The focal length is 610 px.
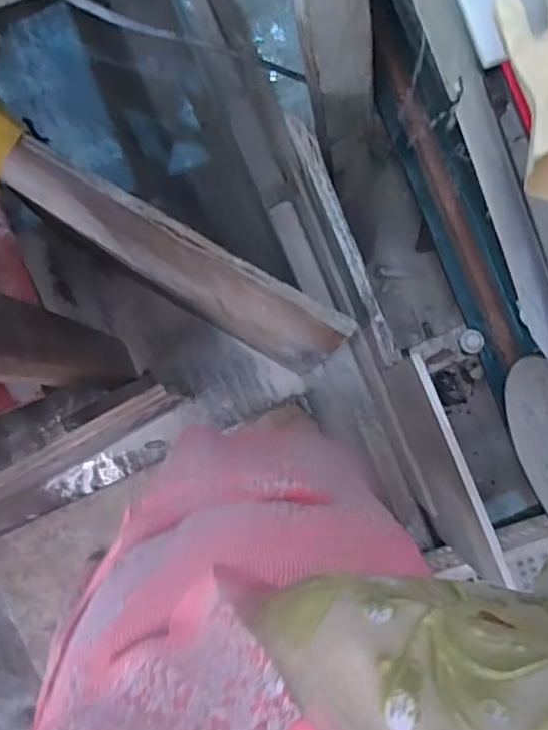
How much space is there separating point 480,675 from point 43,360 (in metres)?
0.668

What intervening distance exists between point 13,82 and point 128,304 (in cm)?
51.1

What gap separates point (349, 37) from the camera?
650 millimetres

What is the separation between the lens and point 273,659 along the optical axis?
212 millimetres

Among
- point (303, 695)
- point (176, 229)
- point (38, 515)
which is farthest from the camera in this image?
point (38, 515)

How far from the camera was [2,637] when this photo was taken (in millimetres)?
1211

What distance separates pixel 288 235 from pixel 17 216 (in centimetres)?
52.1

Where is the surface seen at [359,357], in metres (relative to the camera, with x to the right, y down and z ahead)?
(0.146, -0.011, 1.024)

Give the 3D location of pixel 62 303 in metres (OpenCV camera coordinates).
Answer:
(-0.430, -0.123, 1.257)

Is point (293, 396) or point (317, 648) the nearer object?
point (317, 648)

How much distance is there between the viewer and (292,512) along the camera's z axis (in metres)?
0.449

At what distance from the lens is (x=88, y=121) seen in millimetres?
1266

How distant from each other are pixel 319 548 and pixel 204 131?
1072 millimetres

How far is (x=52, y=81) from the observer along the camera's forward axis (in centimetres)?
126.8

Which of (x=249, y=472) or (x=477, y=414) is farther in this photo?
(x=477, y=414)

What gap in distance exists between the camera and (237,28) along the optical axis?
3.747 feet

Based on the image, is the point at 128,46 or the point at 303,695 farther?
the point at 128,46

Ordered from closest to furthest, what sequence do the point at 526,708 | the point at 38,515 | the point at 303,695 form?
the point at 526,708 → the point at 303,695 → the point at 38,515

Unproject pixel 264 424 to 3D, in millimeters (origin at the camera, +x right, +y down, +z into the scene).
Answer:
(-18, 120, 1195)

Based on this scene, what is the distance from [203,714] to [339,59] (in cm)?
65.8

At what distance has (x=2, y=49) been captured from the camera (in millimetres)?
1297

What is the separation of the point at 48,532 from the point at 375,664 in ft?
3.718

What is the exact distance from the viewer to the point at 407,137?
764 mm
